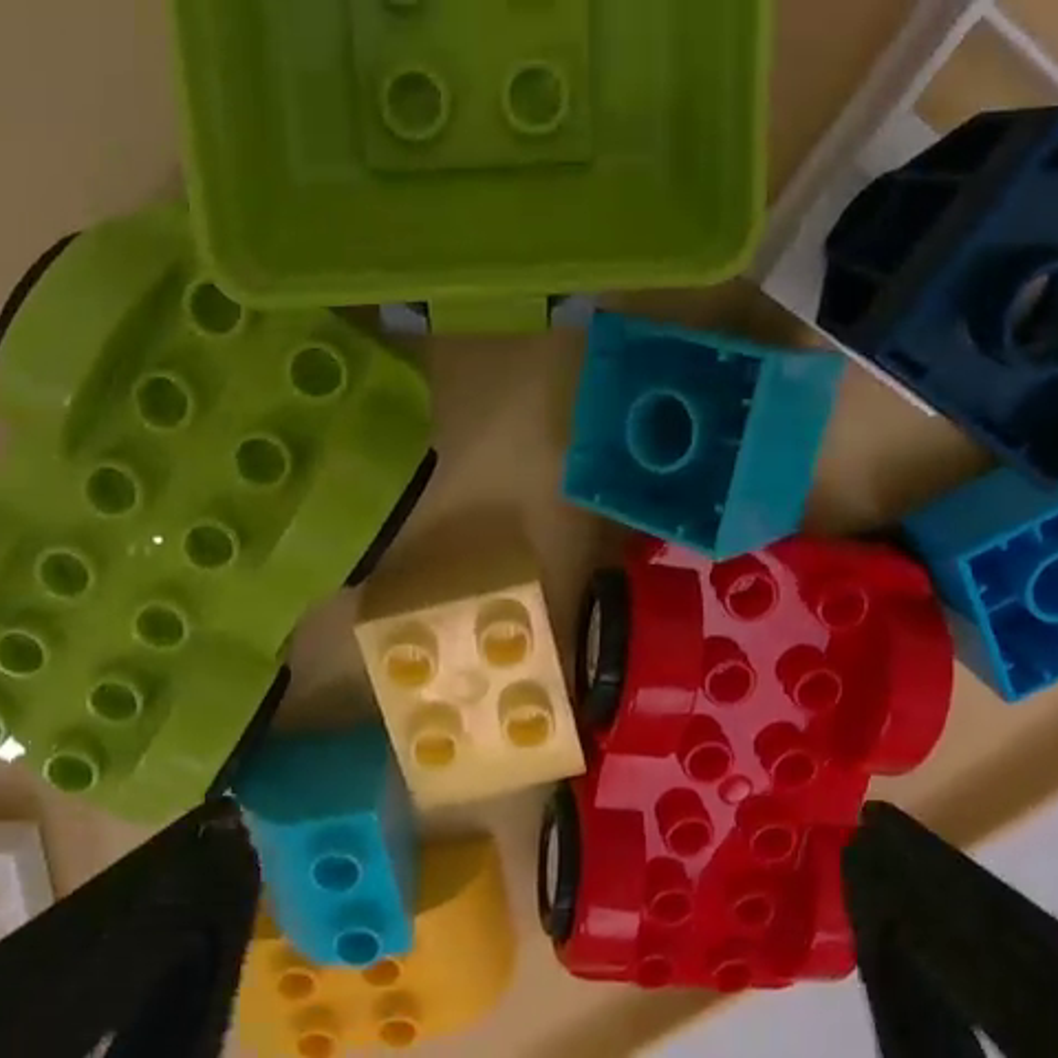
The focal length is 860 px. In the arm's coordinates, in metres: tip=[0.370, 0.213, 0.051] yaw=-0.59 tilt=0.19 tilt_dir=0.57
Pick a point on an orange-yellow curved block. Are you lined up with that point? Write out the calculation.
Orange-yellow curved block: pixel (444, 937)
Where the gripper would land: (520, 654)
Offset right in the picture ≈ -0.016 m
Offset up in the picture ≈ -0.065 m
Picture right, in the arm's axes = (cos(yaw), sin(yaw)) = (cos(-0.59), sin(-0.59)) = (0.831, -0.556)
Picture up, in the arm's axes = (-sin(yaw), cos(yaw)) = (0.556, 0.831)
Move = offset right × picture right + offset up × picture up = -0.016 × (0.831, -0.556) + (-0.065) × (0.556, 0.831) = (-0.049, -0.045) m
Goal = tip + move = (0.370, 0.213) + (-0.049, -0.045) = (0.321, 0.168) m
Length of the move = √((-0.049)² + (-0.045)²) = 0.067 m
Lined up (within 0.02 m)? 0.067 ≥ 0.02, so no
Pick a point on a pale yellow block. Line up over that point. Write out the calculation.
Pale yellow block: pixel (474, 737)
Where the gripper would land: (520, 654)
Offset right in the picture ≈ -0.008 m
Offset up in the picture ≈ -0.016 m
Picture right, in the arm's axes = (cos(yaw), sin(yaw)) = (cos(-0.59), sin(-0.59)) = (0.831, -0.556)
Picture up, in the arm's axes = (-sin(yaw), cos(yaw)) = (0.556, 0.831)
Move = offset right × picture right + offset up × picture up = -0.008 × (0.831, -0.556) + (-0.016) × (0.556, 0.831) = (-0.016, -0.009) m
Goal = tip + move = (0.370, 0.213) + (-0.016, -0.009) = (0.354, 0.204) m
Length of the move = √((-0.016)² + (-0.009)²) = 0.018 m
Lined up before the move (within 0.02 m)? 0.018 < 0.02, so yes
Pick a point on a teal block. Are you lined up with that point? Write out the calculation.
Teal block: pixel (331, 858)
Where the gripper would land: (520, 654)
Offset right in the picture ≈ -0.033 m
Offset up in the picture ≈ -0.034 m
Picture right, in the arm's axes = (cos(yaw), sin(yaw)) = (cos(-0.59), sin(-0.59)) = (0.831, -0.556)
Picture up, in the arm's axes = (-sin(yaw), cos(yaw)) = (0.556, 0.831)
Move = offset right × picture right + offset up × picture up = -0.033 × (0.831, -0.556) + (-0.034) × (0.556, 0.831) = (-0.046, -0.010) m
Goal = tip + move = (0.370, 0.213) + (-0.046, -0.010) = (0.324, 0.203) m
Length of the move = √((-0.046)² + (-0.010)²) = 0.047 m
Lined up (within 0.02 m)? 0.047 ≥ 0.02, so no
